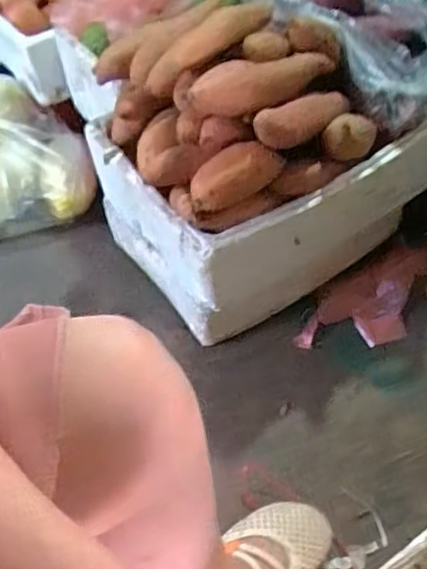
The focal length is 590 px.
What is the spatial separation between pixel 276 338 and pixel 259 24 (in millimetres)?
454

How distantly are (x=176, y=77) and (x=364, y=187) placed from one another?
0.944ft

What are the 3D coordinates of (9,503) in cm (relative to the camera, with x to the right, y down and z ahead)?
(-9.1, 9.8, 26.2)

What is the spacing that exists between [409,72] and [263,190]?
288 millimetres

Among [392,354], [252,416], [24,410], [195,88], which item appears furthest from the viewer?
[392,354]

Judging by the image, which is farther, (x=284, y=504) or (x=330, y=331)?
(x=330, y=331)

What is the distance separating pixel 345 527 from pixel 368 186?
1.478ft

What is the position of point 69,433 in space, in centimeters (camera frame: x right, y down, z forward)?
(-7.8, 8.1, 31.9)

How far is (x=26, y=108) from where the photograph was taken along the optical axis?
116.4 centimetres

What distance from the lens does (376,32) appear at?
814 mm

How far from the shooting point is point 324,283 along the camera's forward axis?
99.7cm

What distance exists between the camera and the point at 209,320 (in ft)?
2.827

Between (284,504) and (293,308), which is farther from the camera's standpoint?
(293,308)

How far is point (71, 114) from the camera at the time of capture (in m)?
1.171

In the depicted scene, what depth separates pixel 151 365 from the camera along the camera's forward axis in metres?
0.346

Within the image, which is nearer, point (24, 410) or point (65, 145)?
point (24, 410)

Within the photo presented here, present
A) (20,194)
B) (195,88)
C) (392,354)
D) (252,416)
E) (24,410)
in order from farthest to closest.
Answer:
(20,194) > (392,354) > (252,416) > (195,88) > (24,410)

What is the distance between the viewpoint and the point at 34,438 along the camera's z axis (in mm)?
318

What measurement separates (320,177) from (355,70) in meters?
0.145

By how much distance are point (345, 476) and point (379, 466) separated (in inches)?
1.98

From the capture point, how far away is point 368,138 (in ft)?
2.594

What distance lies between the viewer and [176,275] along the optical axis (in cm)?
88.1

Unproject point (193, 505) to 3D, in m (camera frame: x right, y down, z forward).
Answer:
(-0.014, 0.158, 0.412)
